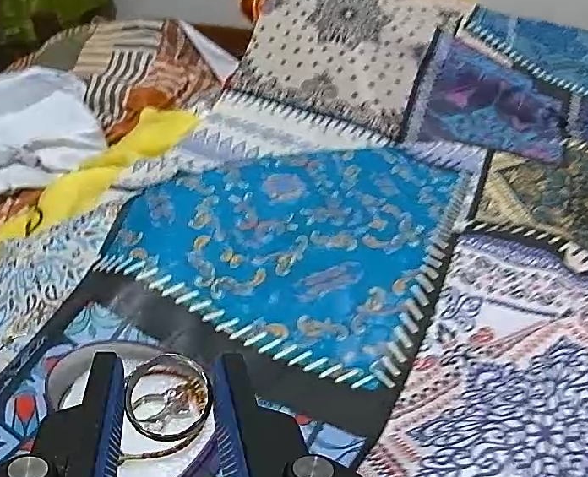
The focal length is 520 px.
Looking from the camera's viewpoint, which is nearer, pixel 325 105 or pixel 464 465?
pixel 464 465

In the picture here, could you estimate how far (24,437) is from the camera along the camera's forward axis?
0.818 ft

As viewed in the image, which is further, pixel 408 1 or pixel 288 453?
pixel 408 1

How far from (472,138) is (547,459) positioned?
447 millimetres

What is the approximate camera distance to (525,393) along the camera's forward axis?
237mm

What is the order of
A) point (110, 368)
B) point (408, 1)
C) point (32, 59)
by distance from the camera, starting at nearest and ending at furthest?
1. point (110, 368)
2. point (408, 1)
3. point (32, 59)

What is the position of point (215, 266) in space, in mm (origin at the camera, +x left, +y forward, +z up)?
(52, 341, -18)

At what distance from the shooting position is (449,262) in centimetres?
35.0

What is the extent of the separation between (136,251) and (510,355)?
246 mm

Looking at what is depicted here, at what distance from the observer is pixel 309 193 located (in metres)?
0.39

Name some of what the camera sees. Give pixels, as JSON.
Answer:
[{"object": "thin metal bangle", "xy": [167, 396]}]

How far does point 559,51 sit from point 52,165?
0.78 meters

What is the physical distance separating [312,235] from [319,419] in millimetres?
137

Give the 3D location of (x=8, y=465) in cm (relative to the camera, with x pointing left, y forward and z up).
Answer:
(4.4, 6.9, -3.7)

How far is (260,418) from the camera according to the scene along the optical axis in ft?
0.32

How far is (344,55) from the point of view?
1.968 ft

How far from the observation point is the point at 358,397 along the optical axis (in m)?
0.28

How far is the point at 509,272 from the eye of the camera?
337 mm
